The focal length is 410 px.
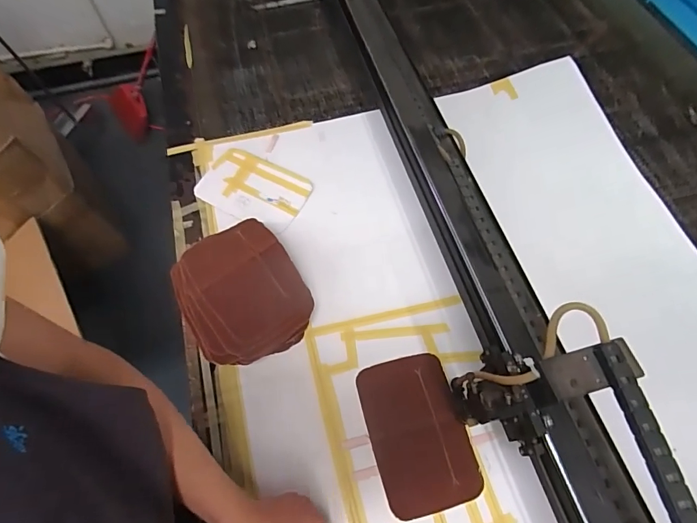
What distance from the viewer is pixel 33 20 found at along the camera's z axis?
58.56 inches

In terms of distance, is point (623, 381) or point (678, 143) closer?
point (623, 381)

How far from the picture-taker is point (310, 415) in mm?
576

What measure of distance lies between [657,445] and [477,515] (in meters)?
0.25

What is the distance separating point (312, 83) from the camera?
837 millimetres

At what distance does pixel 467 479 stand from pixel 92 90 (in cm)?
191.6

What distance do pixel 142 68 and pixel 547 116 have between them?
1.58 m

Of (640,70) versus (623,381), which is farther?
(640,70)

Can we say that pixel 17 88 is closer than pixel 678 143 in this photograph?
No

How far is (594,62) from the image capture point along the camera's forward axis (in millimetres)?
876

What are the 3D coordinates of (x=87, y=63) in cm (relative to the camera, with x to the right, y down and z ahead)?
(-103.7, -78.8, 161.2)

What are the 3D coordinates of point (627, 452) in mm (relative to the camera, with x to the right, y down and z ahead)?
(308, 211, 455)

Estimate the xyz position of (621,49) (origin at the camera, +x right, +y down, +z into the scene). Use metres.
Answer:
(0.579, -0.450, 0.870)

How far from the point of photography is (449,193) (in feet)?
1.81

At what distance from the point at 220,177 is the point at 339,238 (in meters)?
0.25

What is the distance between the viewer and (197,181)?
0.74 metres

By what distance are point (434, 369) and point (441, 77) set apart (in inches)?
24.09

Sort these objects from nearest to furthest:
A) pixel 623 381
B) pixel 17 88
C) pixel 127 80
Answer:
pixel 623 381 < pixel 17 88 < pixel 127 80

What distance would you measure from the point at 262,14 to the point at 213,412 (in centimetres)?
87.8

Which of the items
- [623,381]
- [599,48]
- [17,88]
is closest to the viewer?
[623,381]

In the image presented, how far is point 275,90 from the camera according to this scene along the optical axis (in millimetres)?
843

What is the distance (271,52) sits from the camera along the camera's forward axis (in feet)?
2.91

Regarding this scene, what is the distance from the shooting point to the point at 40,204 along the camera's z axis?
1.04m
